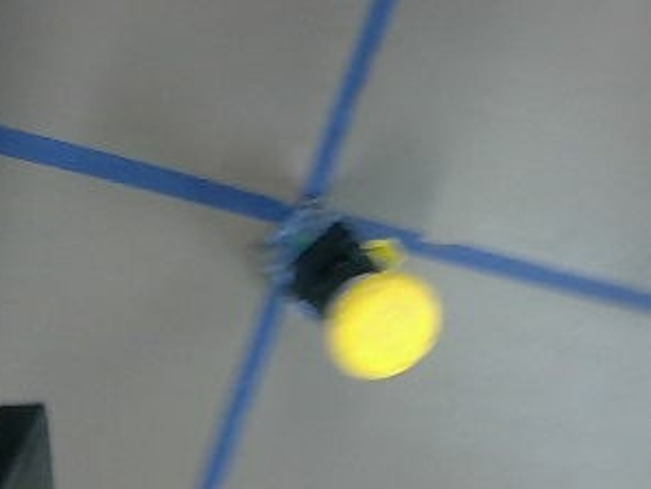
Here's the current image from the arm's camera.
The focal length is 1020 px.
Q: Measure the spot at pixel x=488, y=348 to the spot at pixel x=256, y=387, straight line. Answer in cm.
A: Around 11 cm.
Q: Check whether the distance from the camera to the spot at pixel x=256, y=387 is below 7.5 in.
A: No.
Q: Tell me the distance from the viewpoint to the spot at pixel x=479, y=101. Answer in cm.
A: Around 40 cm.
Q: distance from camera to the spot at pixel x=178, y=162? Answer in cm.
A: Around 37 cm.
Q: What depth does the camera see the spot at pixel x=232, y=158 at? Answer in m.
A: Around 0.38 m.
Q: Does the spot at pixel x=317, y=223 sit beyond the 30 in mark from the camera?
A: No.
